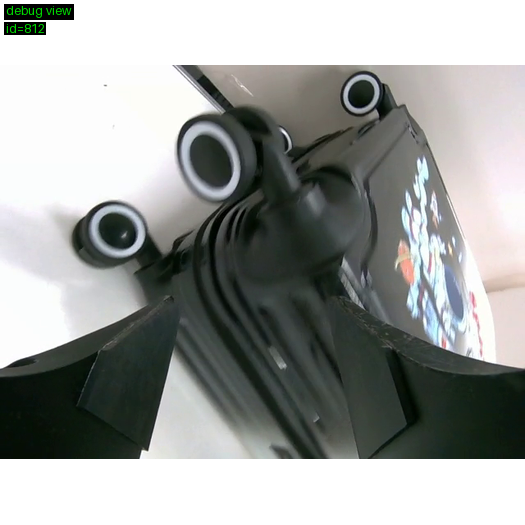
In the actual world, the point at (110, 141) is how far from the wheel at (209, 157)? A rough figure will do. 21 cm
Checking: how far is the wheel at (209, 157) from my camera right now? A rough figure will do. 19 cm
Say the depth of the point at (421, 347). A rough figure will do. 9 cm
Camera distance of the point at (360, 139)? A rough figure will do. 29 cm
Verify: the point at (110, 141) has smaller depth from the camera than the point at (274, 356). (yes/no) no
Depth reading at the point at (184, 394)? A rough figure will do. 34 cm
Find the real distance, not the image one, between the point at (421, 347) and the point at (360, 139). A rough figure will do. 25 cm
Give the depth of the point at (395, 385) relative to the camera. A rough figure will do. 8 cm
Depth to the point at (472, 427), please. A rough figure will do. 5 cm
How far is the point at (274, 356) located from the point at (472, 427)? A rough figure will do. 19 cm
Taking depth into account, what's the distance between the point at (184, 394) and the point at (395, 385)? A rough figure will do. 31 cm
